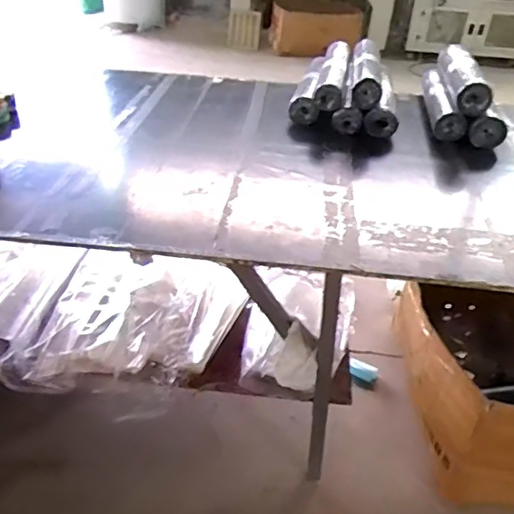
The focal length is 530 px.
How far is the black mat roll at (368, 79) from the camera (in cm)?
170.3
